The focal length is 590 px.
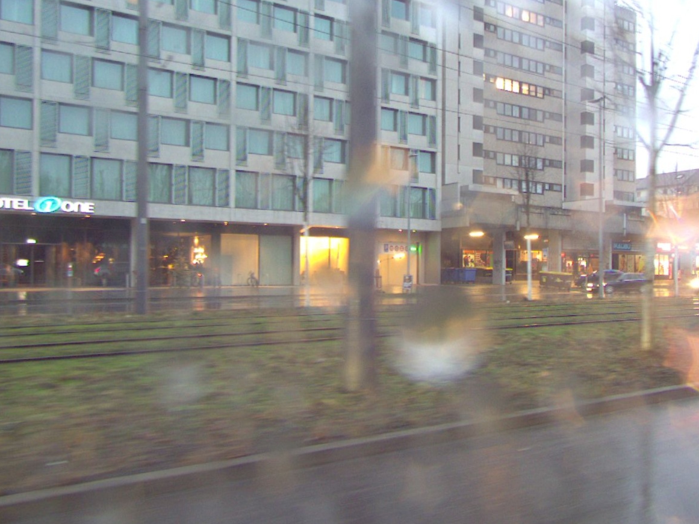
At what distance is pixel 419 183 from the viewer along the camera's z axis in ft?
156

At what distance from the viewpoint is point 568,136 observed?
7321cm

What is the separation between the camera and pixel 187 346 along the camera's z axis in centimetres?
843

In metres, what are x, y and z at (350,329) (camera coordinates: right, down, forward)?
(0.00, 0.66, 6.05)

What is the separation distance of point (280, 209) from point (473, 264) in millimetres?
22182

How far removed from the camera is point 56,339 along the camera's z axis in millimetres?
9290

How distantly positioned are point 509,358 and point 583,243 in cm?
4362

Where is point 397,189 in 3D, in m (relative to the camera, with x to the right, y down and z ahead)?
(3.87, -5.70, 48.36)

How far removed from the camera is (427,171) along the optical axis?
4732 cm

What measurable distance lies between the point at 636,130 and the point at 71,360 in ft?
28.1

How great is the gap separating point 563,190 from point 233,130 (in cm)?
4897

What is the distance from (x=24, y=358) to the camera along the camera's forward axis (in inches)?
292

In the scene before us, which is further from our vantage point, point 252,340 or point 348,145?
point 252,340

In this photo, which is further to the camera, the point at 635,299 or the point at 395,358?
the point at 635,299

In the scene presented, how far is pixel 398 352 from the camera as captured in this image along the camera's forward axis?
8.48 meters

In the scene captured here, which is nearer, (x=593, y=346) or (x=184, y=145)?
(x=593, y=346)

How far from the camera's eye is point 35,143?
32665 mm

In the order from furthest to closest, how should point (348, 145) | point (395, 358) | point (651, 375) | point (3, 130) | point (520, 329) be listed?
point (3, 130) > point (520, 329) > point (395, 358) > point (651, 375) > point (348, 145)

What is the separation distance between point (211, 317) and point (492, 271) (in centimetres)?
4260

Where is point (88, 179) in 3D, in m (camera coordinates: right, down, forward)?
(-15.29, -4.62, 34.35)

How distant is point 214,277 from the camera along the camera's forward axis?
38583 millimetres

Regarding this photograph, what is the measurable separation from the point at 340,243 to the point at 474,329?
5556 millimetres

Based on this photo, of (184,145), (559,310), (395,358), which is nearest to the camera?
(395,358)
